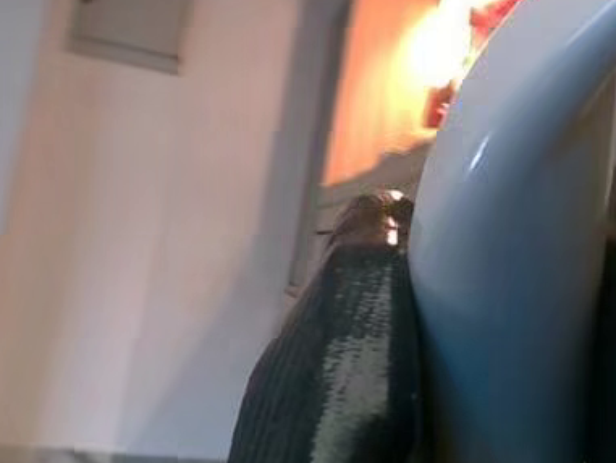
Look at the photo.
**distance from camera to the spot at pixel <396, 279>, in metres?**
Its depth is about 0.070 m.

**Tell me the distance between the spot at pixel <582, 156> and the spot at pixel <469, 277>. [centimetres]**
1.7 cm or so.

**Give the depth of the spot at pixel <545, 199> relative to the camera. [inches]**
2.3 in.

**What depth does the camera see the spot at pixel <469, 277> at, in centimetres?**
Roughly 6.6 cm from the viewpoint.

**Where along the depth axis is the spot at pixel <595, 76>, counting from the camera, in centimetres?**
About 5.8 cm.

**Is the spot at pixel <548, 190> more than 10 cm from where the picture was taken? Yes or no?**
No.

